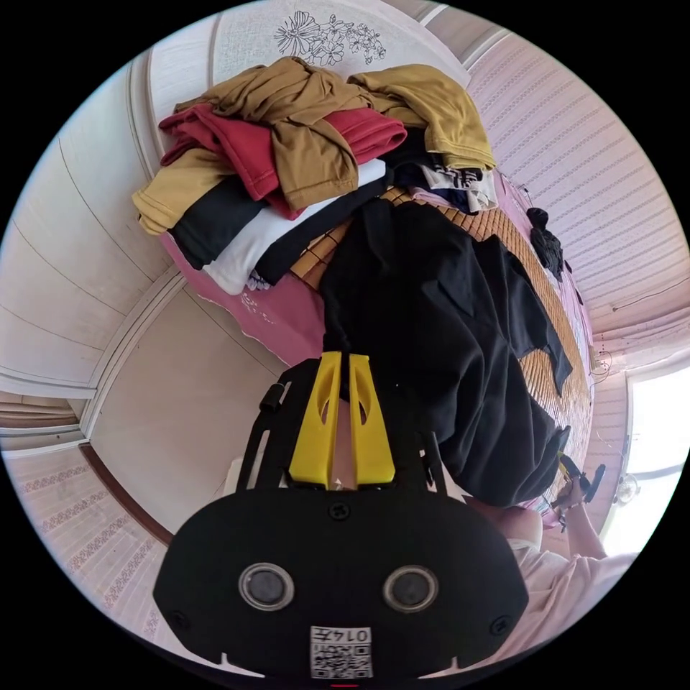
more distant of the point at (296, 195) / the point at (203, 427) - the point at (203, 427)
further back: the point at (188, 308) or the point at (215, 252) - the point at (188, 308)
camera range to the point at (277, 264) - 230 mm
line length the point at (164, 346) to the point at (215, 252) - 765 mm
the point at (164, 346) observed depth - 646 mm
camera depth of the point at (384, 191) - 303 mm
